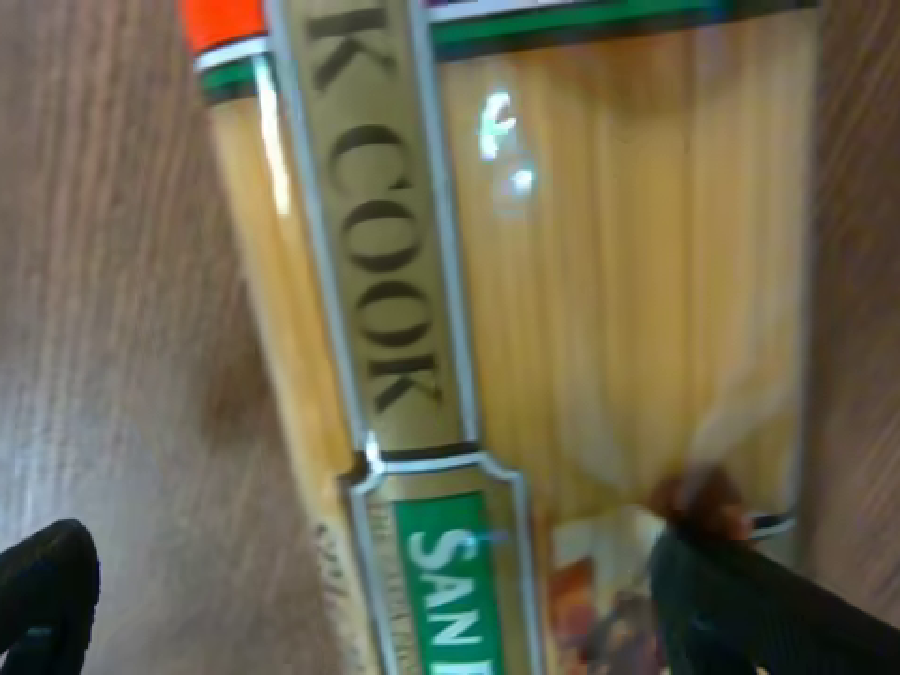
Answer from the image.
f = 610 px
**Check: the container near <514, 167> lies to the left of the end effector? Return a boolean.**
false

